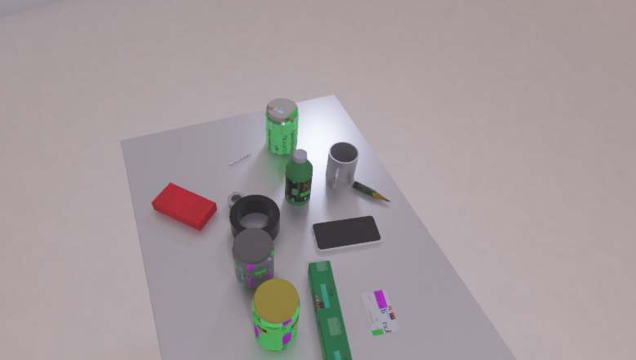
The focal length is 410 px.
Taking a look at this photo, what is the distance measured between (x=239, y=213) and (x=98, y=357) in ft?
2.729

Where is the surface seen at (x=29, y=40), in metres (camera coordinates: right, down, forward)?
(-1.636, -0.793, 2.354)

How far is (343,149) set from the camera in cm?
101.0

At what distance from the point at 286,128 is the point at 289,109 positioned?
47mm

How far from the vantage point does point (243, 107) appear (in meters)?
2.135

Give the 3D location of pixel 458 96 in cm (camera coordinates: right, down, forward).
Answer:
(79.5, -47.0, 233.6)

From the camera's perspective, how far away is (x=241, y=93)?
7.233 feet

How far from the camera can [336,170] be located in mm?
948

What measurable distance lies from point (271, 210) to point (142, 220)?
28.2cm

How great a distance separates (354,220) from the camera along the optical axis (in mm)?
943

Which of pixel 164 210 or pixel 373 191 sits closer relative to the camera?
pixel 164 210

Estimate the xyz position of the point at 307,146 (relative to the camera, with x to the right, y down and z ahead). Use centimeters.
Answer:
(-2.8, -8.8, 109.1)

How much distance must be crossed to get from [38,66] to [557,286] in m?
2.698

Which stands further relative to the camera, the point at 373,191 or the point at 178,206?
the point at 373,191

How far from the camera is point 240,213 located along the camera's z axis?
0.911 meters

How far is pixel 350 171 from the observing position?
978 millimetres

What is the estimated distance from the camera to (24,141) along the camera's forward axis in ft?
6.150

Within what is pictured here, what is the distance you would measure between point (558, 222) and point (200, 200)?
1.600 metres

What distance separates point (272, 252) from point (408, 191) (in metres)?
1.194

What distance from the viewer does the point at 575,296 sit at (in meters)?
1.594
